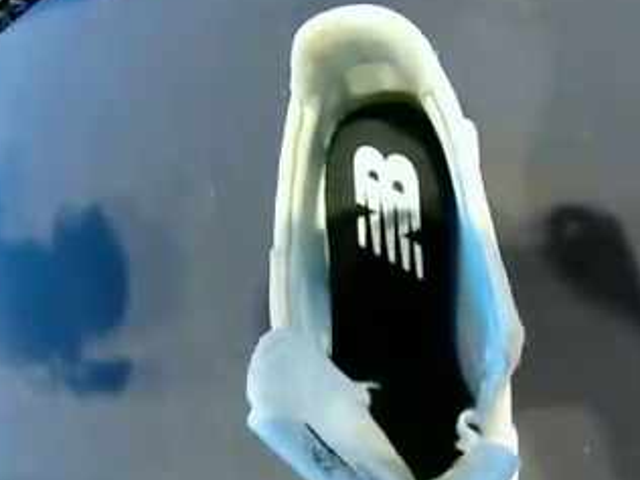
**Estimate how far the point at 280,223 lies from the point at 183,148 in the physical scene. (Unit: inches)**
Somewhere around 5.9 inches.

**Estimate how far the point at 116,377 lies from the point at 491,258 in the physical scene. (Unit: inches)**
Somewhere around 10.2 inches.

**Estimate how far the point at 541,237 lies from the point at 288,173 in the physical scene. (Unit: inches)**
Somewhere around 5.5 inches.

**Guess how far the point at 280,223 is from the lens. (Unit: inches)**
It's about 6.2 inches away.

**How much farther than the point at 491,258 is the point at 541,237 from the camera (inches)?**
The gap is 3.4 inches.

